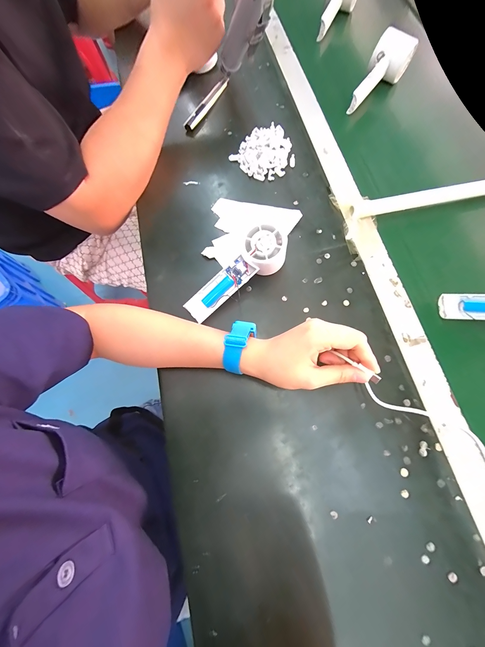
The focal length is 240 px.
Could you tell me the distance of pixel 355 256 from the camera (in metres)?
0.346

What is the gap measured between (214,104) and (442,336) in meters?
0.546

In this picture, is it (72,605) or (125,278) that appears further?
(125,278)

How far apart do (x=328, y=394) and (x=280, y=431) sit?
7.3cm

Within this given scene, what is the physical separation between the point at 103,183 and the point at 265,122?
290mm

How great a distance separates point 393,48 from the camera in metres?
0.417

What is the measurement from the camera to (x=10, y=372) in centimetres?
19.0

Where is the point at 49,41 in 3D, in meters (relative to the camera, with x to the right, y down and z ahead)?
(-0.331, -0.483, 0.419)

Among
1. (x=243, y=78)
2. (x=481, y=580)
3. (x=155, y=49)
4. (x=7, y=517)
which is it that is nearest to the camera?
(x=7, y=517)

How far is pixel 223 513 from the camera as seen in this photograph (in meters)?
0.267

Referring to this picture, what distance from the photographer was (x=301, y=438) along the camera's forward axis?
28.5 cm

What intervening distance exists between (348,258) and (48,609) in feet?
1.403

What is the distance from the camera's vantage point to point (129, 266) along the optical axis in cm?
56.6

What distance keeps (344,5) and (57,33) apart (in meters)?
0.570

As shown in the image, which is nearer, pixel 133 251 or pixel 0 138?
pixel 0 138

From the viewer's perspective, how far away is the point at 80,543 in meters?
0.180

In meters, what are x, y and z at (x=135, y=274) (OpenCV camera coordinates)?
(-0.254, -0.117, 0.579)

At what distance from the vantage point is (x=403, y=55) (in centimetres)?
42.2

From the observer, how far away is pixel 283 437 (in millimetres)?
287

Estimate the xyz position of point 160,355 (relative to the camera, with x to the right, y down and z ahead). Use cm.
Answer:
(-9.7, 3.7, 28.8)

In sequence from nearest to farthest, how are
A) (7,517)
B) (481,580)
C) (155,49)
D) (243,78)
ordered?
(7,517), (481,580), (155,49), (243,78)

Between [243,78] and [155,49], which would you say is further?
[243,78]

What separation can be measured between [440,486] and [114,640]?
317 millimetres
